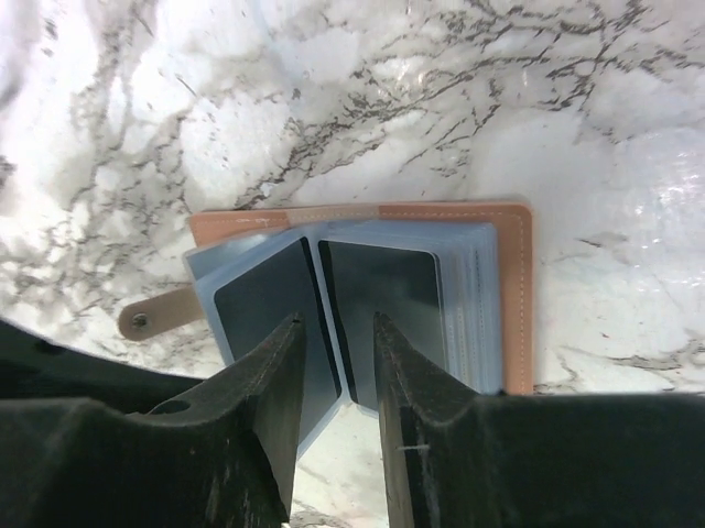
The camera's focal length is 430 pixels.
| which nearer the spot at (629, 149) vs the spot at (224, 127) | The spot at (629, 149). |
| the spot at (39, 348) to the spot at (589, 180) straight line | 19.3 cm. |
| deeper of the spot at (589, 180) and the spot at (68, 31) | The spot at (68, 31). |
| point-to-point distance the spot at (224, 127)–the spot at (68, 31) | 9.4 cm. |
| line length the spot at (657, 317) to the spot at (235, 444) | 15.1 cm. |
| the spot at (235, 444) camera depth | 6.2 cm. |
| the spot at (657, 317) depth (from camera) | 15.0 cm. |
